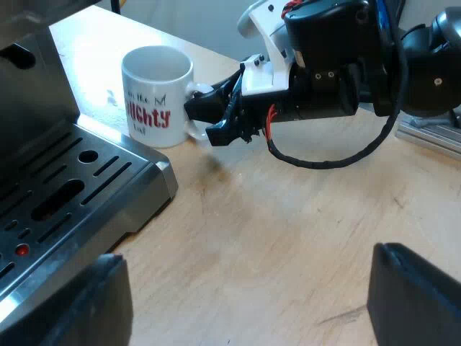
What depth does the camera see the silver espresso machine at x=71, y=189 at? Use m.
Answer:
About 0.405 m.
